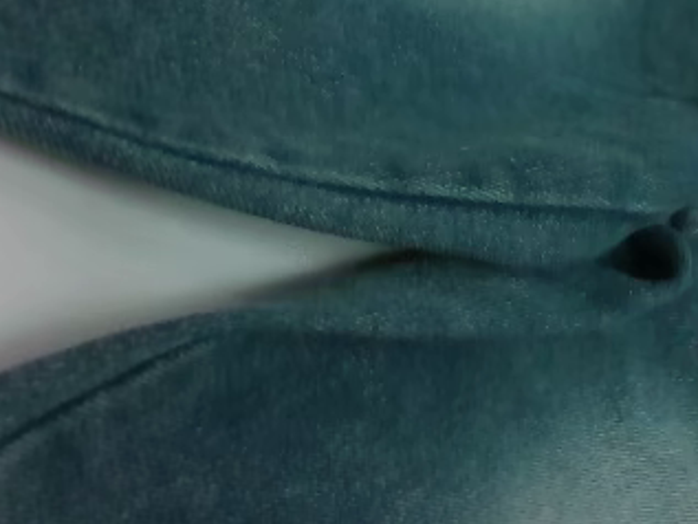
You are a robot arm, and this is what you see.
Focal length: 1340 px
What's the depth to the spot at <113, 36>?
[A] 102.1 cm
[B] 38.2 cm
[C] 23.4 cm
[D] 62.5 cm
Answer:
[C]
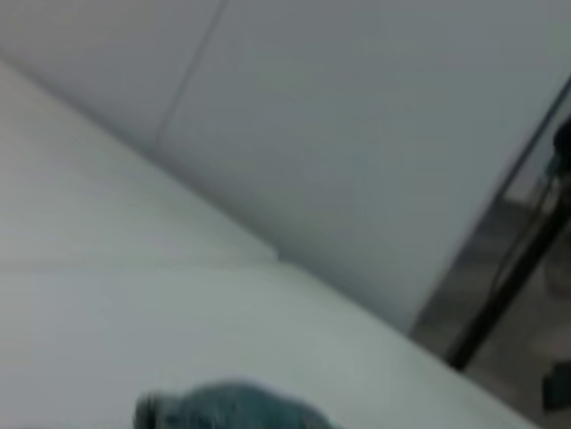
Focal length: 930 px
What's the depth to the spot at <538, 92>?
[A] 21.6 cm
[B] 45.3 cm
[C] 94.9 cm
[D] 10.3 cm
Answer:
[C]
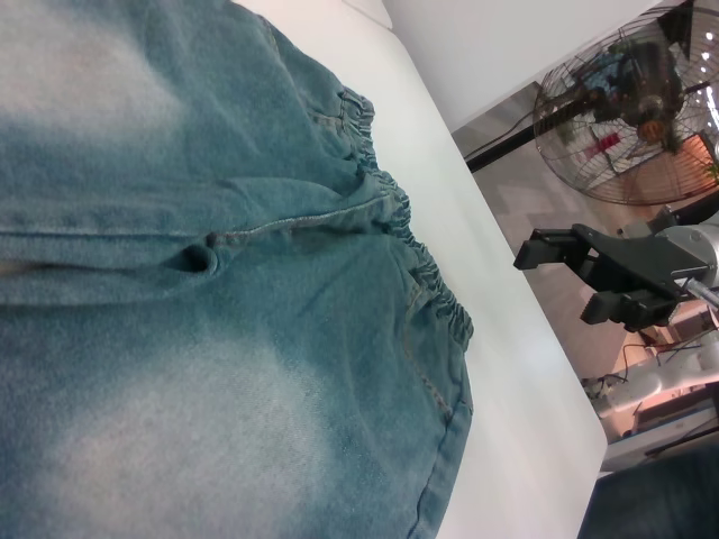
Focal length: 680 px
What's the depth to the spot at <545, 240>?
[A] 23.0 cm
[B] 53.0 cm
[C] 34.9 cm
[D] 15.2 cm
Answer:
[B]
